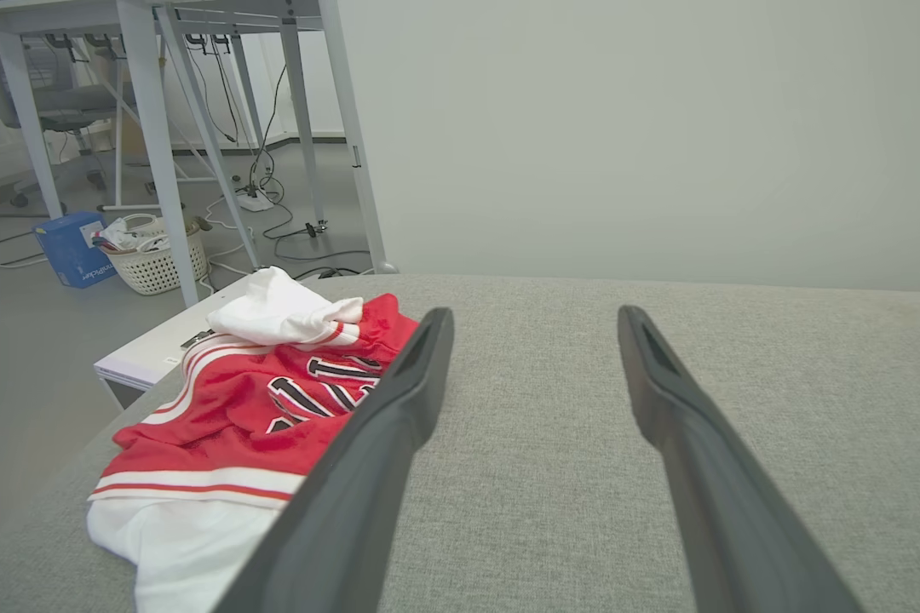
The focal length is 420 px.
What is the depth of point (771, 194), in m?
0.611
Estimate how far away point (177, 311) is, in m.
1.124
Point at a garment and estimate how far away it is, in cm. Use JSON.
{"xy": [209, 466], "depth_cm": 24.6}
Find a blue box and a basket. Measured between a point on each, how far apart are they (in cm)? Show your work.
Blue box: at (81, 265), depth ≈ 122.2 cm
Basket: at (146, 266), depth ≈ 114.4 cm
Difference in the image plane ≈ 29.2 cm
Depth difference = 122.2 - 114.4 = 7.8 cm
Straight-line distance = sqrt(difference in the image plane^2 + depth difference^2) = sqrt(29.2^2 + 7.8^2) = 30.2 cm
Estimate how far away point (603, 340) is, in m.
0.359
